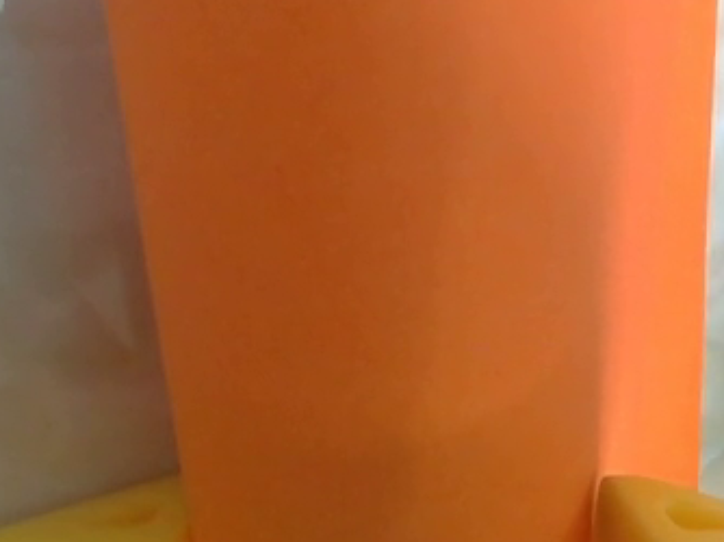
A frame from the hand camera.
fingertips to the orange paper @ (412,31) (inches): 2.1
